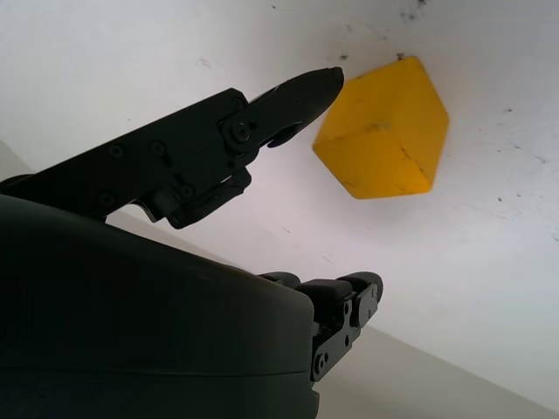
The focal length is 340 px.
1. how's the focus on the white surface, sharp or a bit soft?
A bit soft
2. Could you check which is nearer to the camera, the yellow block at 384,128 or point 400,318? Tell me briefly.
The yellow block at 384,128 is nearer the lens.
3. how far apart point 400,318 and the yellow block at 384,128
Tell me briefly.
Roughly 40.1 centimeters.
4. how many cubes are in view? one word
One
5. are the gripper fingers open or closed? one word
Open
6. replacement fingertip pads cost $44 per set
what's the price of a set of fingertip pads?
$44 per set
